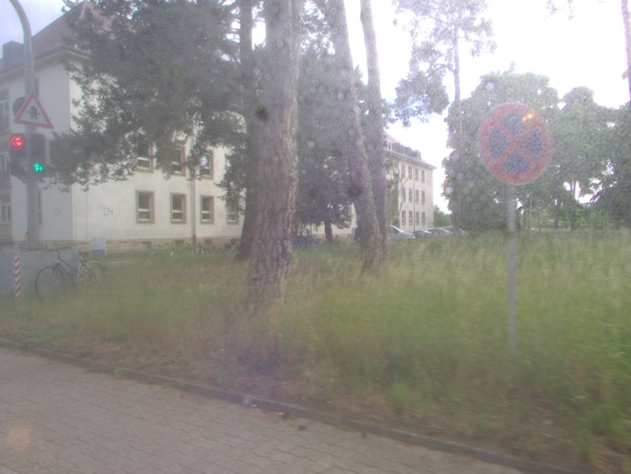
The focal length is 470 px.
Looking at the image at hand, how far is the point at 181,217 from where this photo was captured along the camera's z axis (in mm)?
36885

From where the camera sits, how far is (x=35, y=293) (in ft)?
31.4

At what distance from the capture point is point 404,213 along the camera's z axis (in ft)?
241

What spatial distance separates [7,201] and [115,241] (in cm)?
935

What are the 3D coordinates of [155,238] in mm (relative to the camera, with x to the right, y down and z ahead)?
(-11407, 65, 33624)

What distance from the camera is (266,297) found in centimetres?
565

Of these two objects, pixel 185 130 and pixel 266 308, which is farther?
pixel 185 130

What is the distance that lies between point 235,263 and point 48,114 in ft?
23.7

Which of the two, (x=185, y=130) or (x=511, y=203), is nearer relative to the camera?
(x=185, y=130)

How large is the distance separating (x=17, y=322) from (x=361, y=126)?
7.11 m

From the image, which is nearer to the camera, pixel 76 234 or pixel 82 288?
pixel 82 288

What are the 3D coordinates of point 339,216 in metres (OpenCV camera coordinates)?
(1.53, -1.26, 29.62)

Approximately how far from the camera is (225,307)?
5.63 metres

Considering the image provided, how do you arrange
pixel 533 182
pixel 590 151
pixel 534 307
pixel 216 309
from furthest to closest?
pixel 590 151, pixel 216 309, pixel 534 307, pixel 533 182

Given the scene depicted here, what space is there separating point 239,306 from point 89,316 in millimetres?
2375

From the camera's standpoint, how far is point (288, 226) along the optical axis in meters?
6.14

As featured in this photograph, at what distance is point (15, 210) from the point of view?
32.5 meters

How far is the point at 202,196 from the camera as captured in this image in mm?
37457

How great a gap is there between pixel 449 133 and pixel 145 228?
35.3 m

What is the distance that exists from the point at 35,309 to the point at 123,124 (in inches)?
359

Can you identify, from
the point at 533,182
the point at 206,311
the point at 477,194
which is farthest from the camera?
the point at 477,194

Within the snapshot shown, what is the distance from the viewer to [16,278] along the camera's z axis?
9.32 m

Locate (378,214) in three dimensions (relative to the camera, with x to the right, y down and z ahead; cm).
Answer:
(158, -54, 1171)
